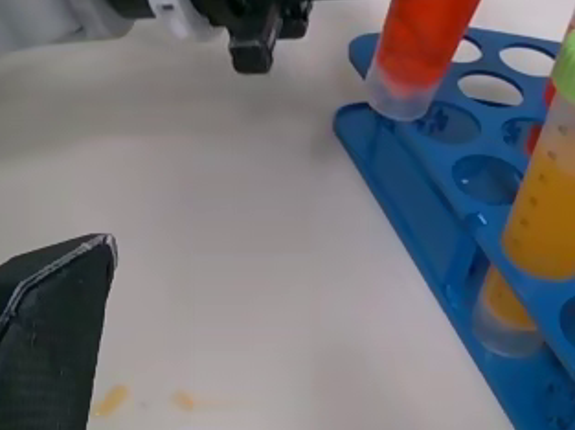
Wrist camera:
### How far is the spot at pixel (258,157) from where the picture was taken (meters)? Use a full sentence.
From the lens, the spot at pixel (258,157) is about 0.326 m away.

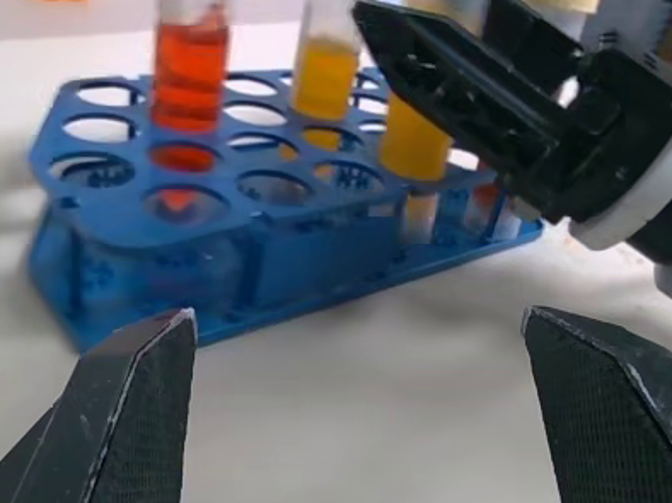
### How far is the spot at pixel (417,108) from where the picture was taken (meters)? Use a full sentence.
From the lens, the spot at pixel (417,108) is about 0.221 m away.

